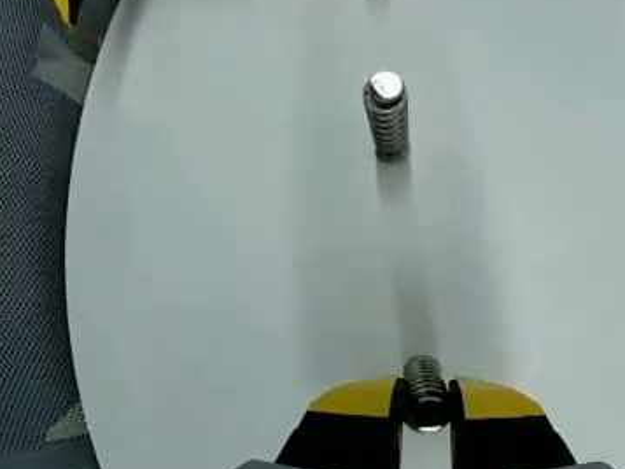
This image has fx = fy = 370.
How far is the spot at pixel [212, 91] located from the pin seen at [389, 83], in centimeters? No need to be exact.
13
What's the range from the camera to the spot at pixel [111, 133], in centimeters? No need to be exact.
22
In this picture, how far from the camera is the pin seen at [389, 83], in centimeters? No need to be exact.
11
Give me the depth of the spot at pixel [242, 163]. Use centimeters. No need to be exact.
19
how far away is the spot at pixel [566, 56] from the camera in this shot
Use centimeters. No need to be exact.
15
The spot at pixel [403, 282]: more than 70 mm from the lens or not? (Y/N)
Y.
